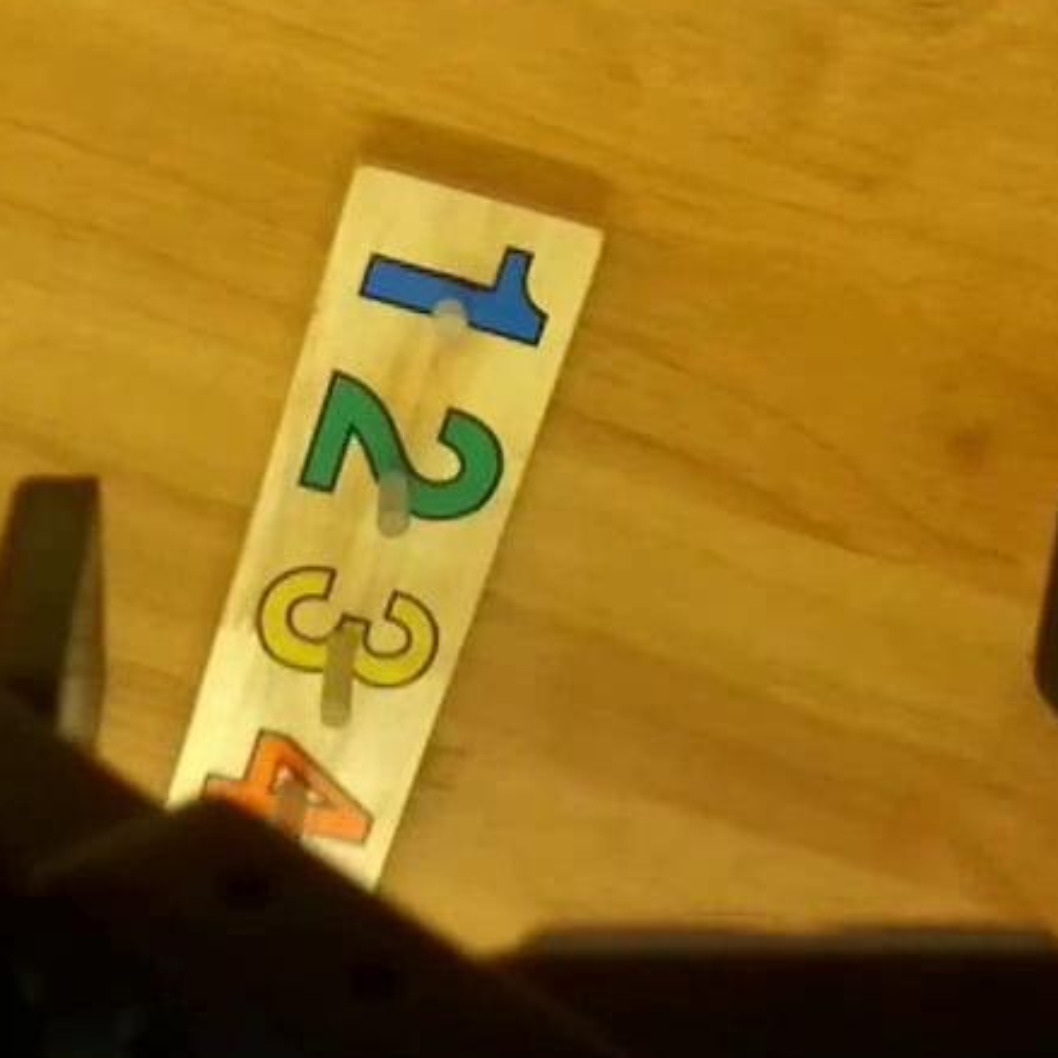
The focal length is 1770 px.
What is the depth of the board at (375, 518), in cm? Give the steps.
True size ≈ 5.7 cm
Endpoints: (263, 480), (495, 560)
Apparent size = √((495 - 263)² + (560 - 480)²) = 245 px
Depth = focal length × true size / apparent size = 1770 × 5.7 / 245 = 41.2 cm
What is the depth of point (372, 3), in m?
0.370
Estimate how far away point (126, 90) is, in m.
0.379
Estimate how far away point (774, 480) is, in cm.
39.8
